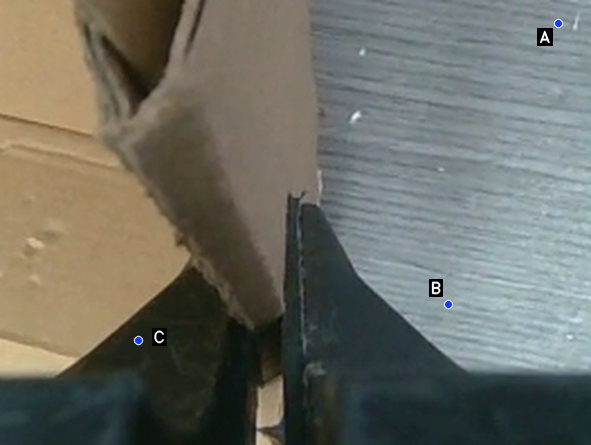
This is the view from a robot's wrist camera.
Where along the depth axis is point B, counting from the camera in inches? 9.6 inches
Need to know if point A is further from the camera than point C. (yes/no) yes
